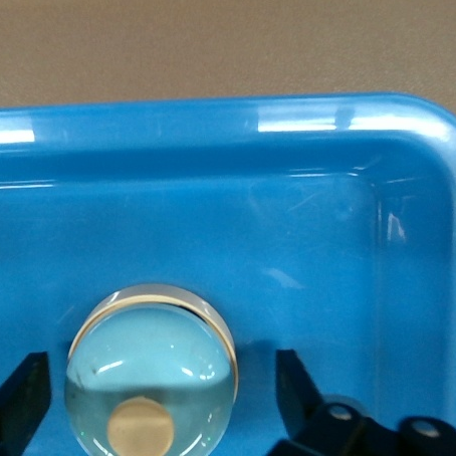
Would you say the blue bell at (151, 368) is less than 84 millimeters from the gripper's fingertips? Yes
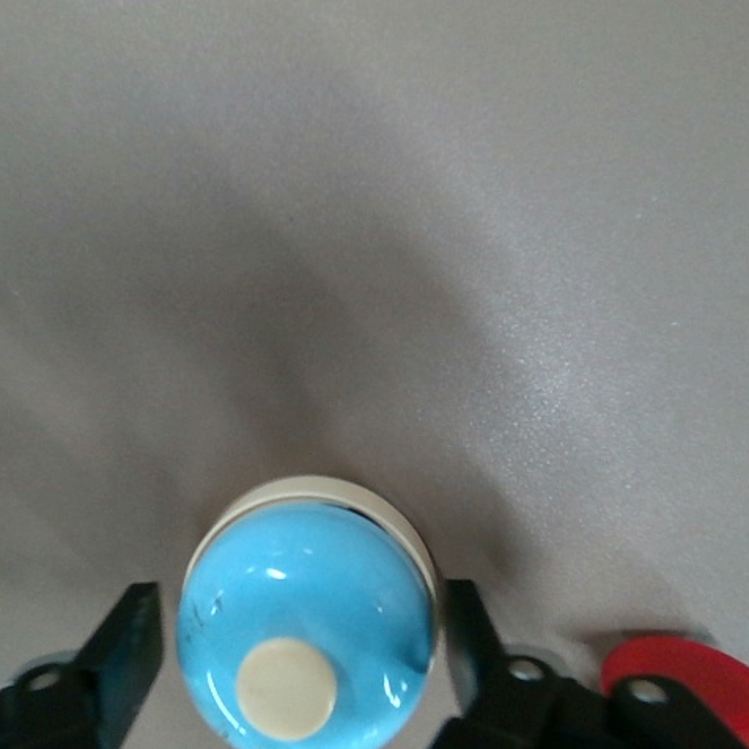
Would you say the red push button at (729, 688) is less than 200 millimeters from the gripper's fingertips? Yes
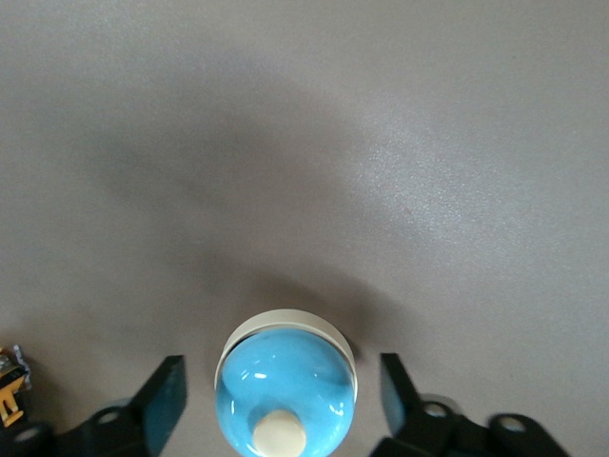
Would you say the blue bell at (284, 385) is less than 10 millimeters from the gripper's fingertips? No
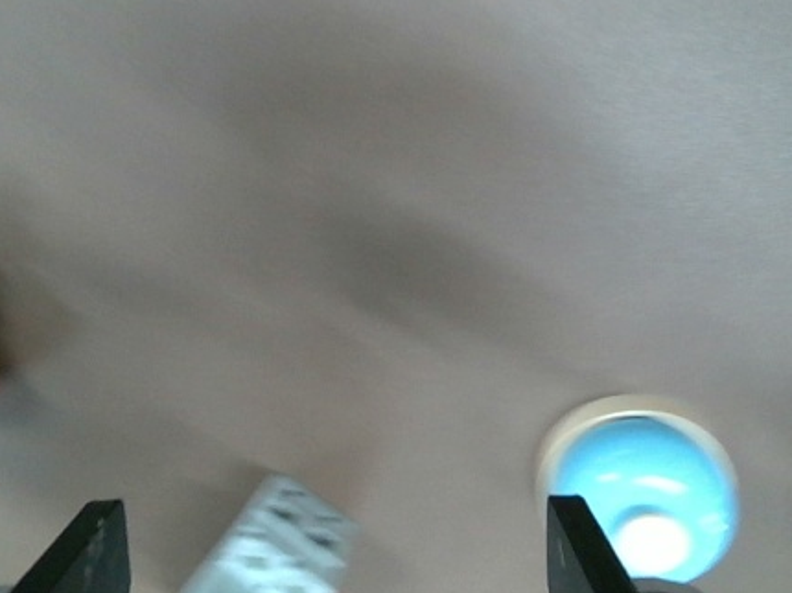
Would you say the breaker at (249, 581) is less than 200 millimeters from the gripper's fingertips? Yes
